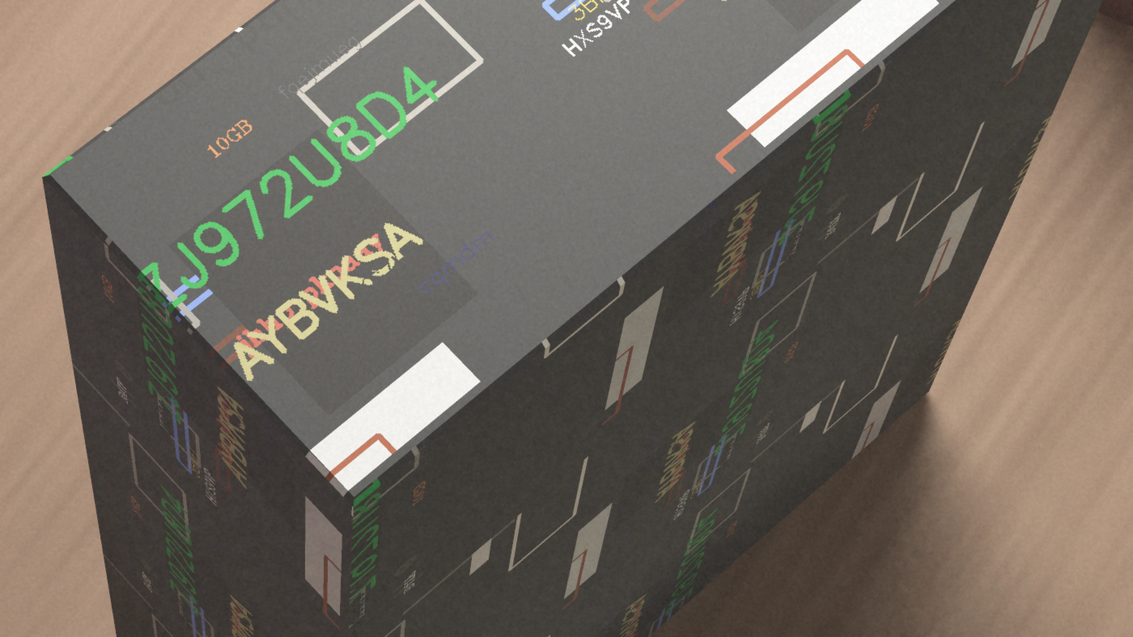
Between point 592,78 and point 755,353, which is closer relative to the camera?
point 592,78

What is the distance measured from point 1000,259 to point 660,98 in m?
0.247

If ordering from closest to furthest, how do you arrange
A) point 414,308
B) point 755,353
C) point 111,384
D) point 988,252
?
point 414,308, point 111,384, point 755,353, point 988,252

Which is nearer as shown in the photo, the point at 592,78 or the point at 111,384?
the point at 592,78

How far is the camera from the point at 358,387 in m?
0.441

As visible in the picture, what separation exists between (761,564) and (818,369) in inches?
3.52

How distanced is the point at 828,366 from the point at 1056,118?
0.141 metres

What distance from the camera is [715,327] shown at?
1.662 ft

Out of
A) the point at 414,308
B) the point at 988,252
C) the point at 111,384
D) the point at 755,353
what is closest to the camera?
the point at 414,308

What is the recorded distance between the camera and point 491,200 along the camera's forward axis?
17.81 inches

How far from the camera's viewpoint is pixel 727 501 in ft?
2.011

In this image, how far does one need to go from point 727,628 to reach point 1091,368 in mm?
94

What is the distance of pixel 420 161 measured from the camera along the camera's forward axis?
454mm

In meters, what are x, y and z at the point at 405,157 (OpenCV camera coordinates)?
(-0.021, -0.021, 0.454)

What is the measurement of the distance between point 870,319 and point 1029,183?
12.7 cm

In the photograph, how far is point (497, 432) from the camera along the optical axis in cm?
45.9

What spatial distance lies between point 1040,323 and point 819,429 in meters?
0.082

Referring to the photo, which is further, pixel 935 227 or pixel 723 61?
pixel 935 227

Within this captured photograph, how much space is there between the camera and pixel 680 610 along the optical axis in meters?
0.660

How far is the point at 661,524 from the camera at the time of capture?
23.04 inches

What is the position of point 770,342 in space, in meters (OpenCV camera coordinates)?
(0.032, 0.004, 0.541)

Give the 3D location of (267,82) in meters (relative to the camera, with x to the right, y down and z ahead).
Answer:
(-0.040, -0.032, 0.457)

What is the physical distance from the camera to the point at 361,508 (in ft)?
1.437
